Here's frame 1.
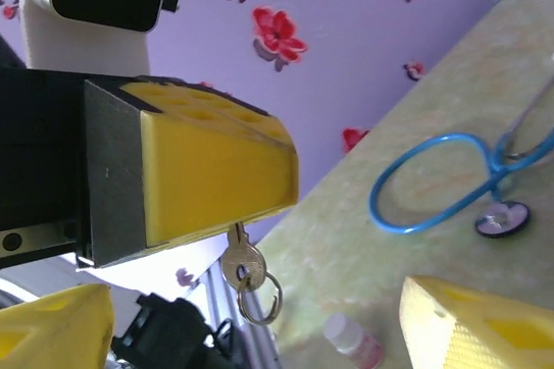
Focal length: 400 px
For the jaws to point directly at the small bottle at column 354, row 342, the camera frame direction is down.
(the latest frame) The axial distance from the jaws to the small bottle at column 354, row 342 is 16.5 centimeters.
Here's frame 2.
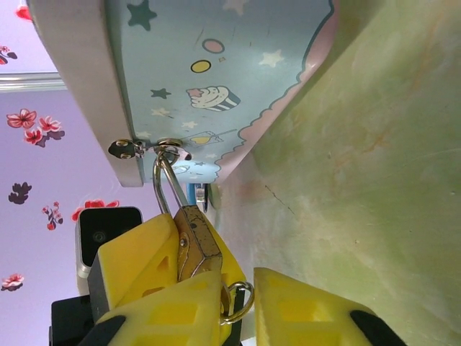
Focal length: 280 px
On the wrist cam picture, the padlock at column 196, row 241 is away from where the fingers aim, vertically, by 0.8 centimeters up.
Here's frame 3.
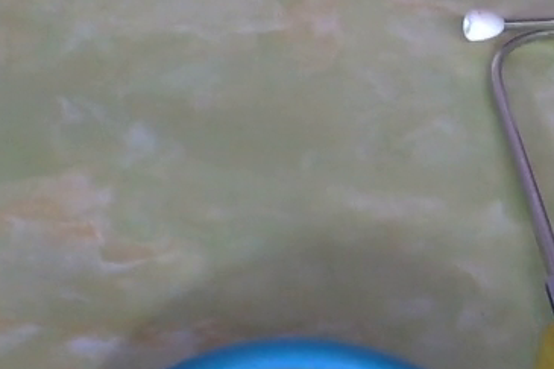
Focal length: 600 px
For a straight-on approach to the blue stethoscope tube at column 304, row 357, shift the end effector 1.7 centimeters to the right and 4.8 centimeters down.
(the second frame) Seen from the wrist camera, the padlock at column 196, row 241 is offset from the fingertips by 1.5 centimeters to the left.
